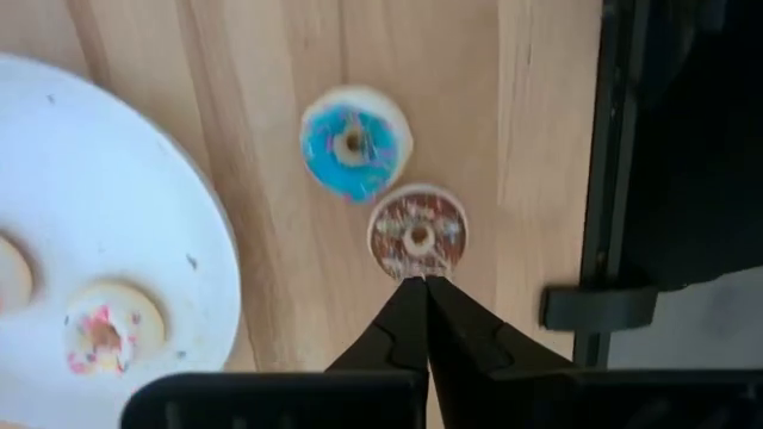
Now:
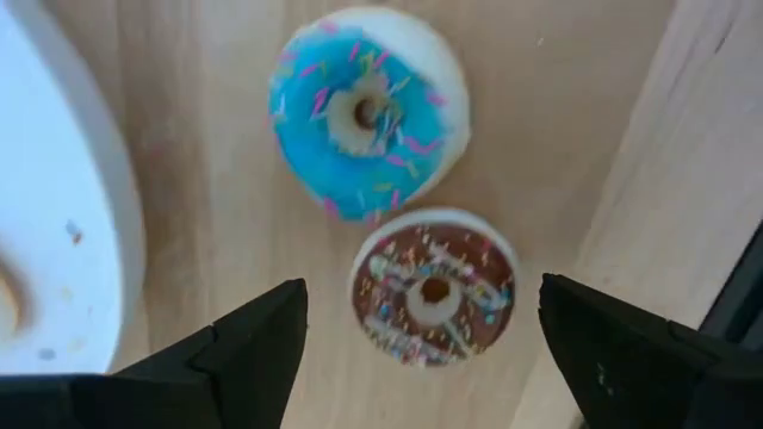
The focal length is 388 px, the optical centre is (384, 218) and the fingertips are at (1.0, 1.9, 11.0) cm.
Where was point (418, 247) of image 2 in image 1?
[401, 208]
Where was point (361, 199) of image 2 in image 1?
[363, 189]
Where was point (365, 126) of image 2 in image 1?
[355, 149]
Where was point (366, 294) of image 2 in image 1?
[379, 245]
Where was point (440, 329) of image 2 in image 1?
[427, 255]
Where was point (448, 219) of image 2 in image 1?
[413, 190]
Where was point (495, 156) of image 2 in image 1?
[431, 148]
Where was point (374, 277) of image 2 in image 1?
[381, 232]
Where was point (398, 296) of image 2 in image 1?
[398, 241]
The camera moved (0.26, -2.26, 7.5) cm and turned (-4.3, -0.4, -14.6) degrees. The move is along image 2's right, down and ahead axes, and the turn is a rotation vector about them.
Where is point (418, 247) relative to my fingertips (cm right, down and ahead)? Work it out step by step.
Match in image 1: (401, 208)
Lens distortion: small
With the camera's turn undone = (401, 208) rotated by (4.3, 0.4, 14.6) degrees = (409, 184)
Shift in y = 184 - 247 = -63 px
Pixels from centre = 184 - 218 = -34 px
Depth = (focal length · move down - pixels from centre · move ahead) / shift = (388 · (-2.26) - (-34) · 7.5) / (-63) = (-876.88 - (-255)) / (-63) = -621.88 / (-63) = 9.9 cm
Right of the camera = (x - centre x) · depth / focal length = (418 - 384) · 9.9 / 388 = 0.9 cm
Down from the camera = (y - centre y) · depth / focal length = (247 - 218) · 9.9 / 388 = 0.7 cm
Offset = (right, down, depth) - fingertips = (0.9, 0.7, 9.9) - (1.0, 1.9, 11.0) = (-0.1, -1.2, -1.1) cm
Between the fingers? maybe
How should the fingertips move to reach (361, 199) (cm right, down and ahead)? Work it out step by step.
Match in image 1: (363, 189)
Lens distortion: small
With the camera's turn undone = (363, 189) rotated by (4.3, 0.4, 14.6) degrees = (377, 156)
Shift in y = 156 - 199 = -43 px
Pixels from centre = 156 - 218 = -62 px
Depth = (focal length · move down - pixels from centre · move ahead) / shift = (388 · (-2.26) - (-62) · 7.5) / (-43) = (-876.88 - (-465)) / (-43) = -411.88 / (-43) = 9.6 cm
Right of the camera = (x - centre x) · depth / focal length = (361 - 384) · 9.6 / 388 = -0.6 cm
Down from the camera = (y - centre y) · depth / focal length = (199 - 218) · 9.6 / 388 = -0.5 cm
Offset = (right, down, depth) - fingertips = (-0.6, -0.5, 9.6) - (1.0, 1.9, 11.0) = (-1.6, -2.4, -1.4) cm
Between the fingers? no
